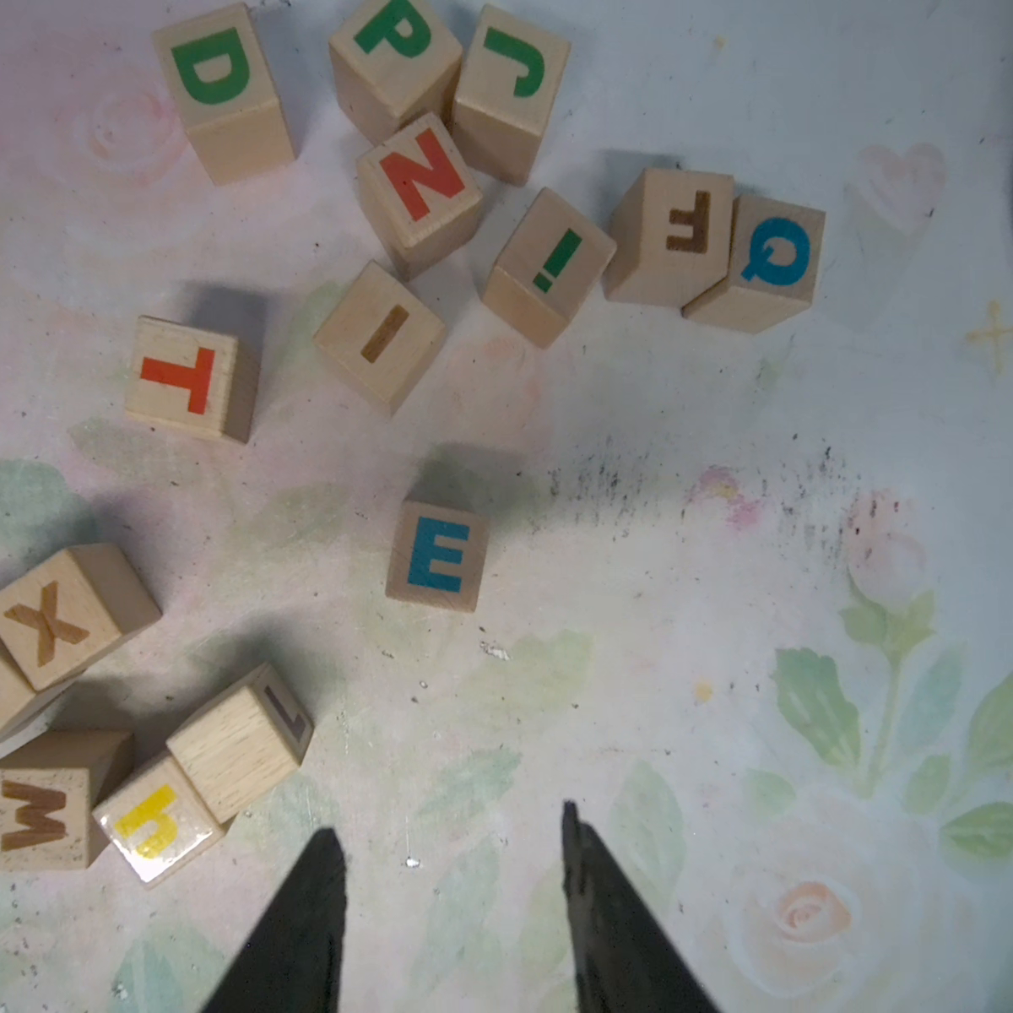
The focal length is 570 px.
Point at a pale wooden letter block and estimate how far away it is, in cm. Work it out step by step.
Location: (559, 251)
Endpoints: (507, 243), (587, 296)
Size in pixels = sqrt((587 - 507)^2 + (296 - 243)^2) = 96 px
True size: about 2.9 cm
Distance = focal length * true size / size in pixels = 570 * 2.9 / 96 = 17.2 cm
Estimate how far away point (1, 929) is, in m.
0.199
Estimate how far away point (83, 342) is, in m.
0.196
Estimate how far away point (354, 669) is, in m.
0.206
